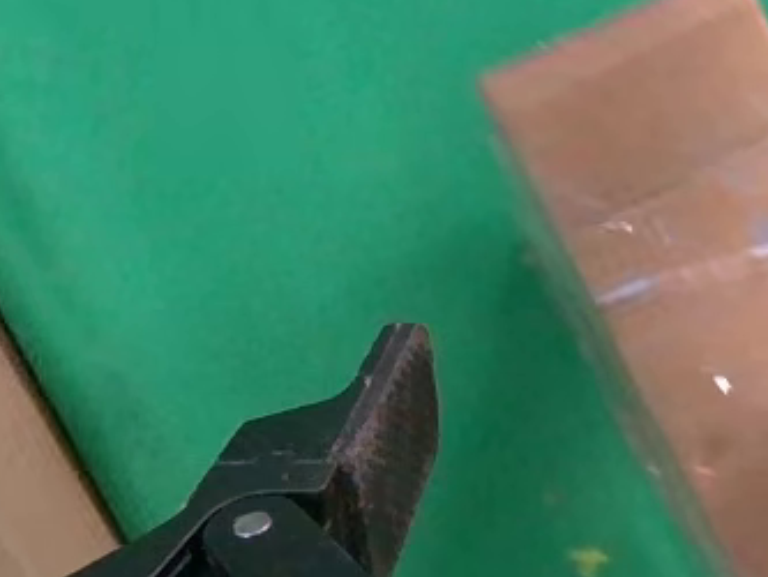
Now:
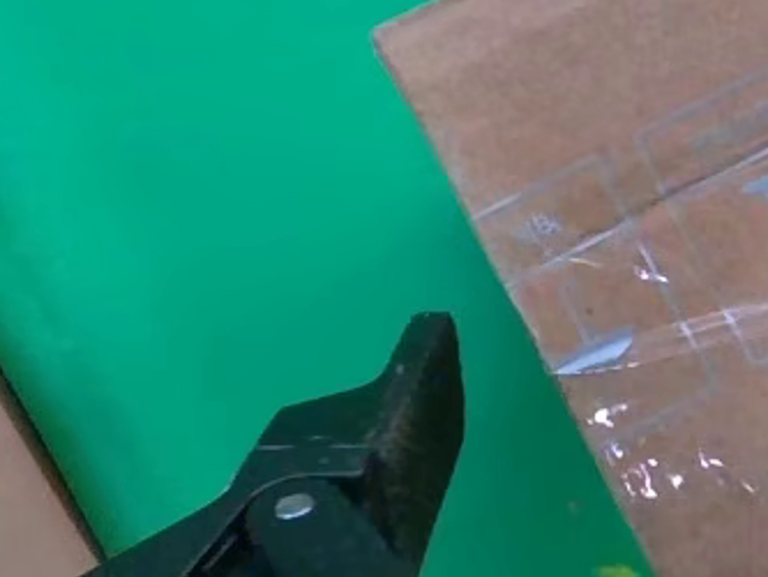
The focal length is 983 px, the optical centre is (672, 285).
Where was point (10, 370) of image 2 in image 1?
[48, 384]
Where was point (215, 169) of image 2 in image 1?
[240, 201]
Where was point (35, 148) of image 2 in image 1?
[78, 186]
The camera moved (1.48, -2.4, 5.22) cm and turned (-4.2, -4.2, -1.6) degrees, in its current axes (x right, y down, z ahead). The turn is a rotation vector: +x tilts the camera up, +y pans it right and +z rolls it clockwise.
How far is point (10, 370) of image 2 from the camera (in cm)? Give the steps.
Same point in image 1: (48, 384)
Lens distortion: too large to triangulate
Depth ~ 31.2 cm
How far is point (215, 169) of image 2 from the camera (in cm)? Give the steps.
Same point in image 1: (240, 201)
Lens distortion: small
Corrected for the turn = (240, 201) rotated by (4.2, 4.2, 1.6) degrees = (323, 120)
Shift in x = 323 - 215 = 108 px
Pixels from centre = 323 - 672 = -349 px
Depth = (focal length * move right - pixels from centre * move ahead) / shift = (983 * 1.48 - (-349) * 5.22) / 108 = (1454.84 - (-1821.78)) / 108 = 3276.62 / 108 = 30.3 cm
